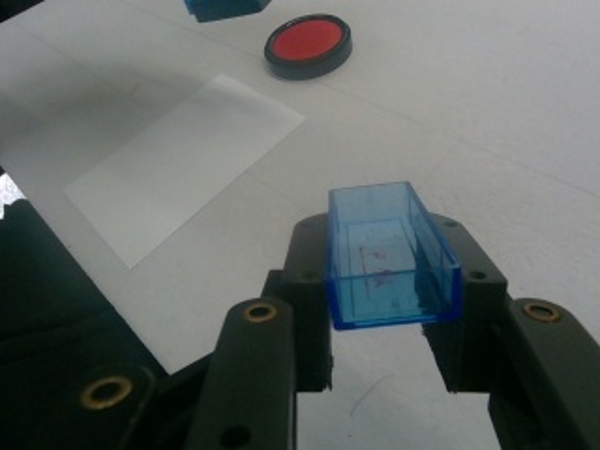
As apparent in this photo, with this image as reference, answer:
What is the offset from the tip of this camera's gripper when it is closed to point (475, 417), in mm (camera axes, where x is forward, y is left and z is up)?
(42, -49, -69)

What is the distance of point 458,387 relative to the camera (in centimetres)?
7.7

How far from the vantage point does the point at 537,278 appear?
0.176 m

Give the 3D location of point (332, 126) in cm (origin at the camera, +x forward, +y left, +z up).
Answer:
(27.0, -2.2, 6.5)

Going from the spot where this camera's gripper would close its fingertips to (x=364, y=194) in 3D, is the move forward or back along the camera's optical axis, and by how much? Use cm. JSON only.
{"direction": "forward", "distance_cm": 2.3}

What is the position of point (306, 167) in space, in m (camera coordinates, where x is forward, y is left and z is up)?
(0.255, -0.005, 0.036)

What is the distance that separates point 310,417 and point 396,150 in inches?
6.08

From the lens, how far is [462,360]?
0.247ft

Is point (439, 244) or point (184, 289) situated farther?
point (184, 289)

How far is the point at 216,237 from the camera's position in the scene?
24.2 cm

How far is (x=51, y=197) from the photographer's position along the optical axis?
11.94 inches

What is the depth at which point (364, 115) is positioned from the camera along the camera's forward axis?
0.268m

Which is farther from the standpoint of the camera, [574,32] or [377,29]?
[377,29]

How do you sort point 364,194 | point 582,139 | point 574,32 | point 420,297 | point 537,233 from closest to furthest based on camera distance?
1. point 420,297
2. point 364,194
3. point 537,233
4. point 582,139
5. point 574,32

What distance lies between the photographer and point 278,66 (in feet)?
1.007

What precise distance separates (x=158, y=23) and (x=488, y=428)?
1.461 feet

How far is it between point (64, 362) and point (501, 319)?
0.742ft

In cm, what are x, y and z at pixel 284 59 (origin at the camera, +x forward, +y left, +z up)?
(30.8, 1.1, 12.5)

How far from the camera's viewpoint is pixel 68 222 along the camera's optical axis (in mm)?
284

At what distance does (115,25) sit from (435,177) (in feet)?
1.278

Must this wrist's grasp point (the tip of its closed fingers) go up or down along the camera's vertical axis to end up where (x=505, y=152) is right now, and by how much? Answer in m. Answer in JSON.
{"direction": "up", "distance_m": 0.047}

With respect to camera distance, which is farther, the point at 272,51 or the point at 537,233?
the point at 272,51

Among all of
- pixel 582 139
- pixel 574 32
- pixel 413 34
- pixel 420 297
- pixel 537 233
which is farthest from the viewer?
pixel 413 34

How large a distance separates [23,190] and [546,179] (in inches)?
13.78

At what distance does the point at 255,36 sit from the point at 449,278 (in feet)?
1.129

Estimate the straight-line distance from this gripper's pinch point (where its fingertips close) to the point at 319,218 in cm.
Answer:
2.0

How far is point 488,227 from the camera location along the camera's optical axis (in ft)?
0.647
